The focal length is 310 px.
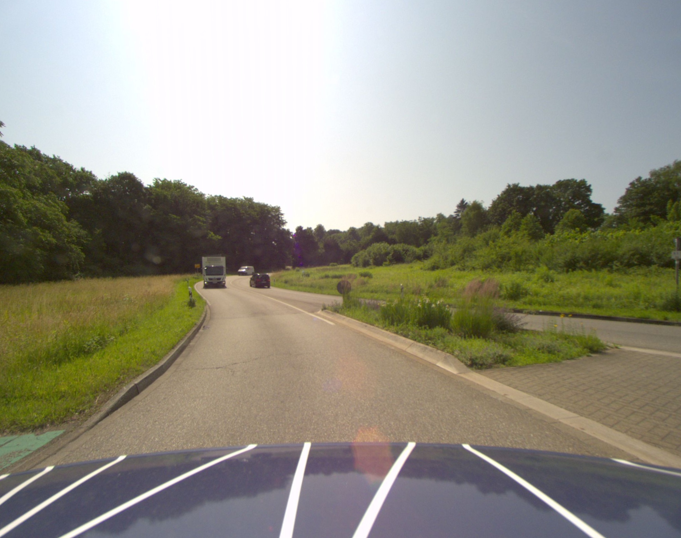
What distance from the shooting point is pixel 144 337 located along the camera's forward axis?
7.98m

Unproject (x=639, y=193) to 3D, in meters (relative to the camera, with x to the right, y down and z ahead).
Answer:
(65.49, -16.27, 77.65)

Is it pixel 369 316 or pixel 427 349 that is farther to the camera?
pixel 369 316

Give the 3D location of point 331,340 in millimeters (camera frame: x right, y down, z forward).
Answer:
(-276, 1811, 7630)

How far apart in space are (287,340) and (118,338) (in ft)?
14.9

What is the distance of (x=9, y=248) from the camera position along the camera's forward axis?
2863cm

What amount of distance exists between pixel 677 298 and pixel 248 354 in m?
13.8

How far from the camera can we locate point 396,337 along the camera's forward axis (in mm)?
7264

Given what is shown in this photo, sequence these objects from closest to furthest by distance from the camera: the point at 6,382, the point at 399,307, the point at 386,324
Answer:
the point at 6,382
the point at 386,324
the point at 399,307

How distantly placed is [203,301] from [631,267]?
1045 inches

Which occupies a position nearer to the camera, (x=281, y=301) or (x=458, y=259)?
(x=281, y=301)

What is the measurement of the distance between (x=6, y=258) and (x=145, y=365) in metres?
38.8

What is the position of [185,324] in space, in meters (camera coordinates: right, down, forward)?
(-5.06, 1.80, 9.41)

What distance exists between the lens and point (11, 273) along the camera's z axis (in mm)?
28753

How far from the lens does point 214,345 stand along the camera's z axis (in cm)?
752

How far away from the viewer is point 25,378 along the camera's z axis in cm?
418

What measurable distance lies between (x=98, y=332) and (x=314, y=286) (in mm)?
25298

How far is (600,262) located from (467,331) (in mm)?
19008

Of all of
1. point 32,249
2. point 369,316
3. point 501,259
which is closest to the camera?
point 369,316

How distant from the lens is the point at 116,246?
190 feet

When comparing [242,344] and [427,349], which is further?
[242,344]

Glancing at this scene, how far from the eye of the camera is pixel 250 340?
811 centimetres

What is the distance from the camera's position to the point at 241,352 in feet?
22.5
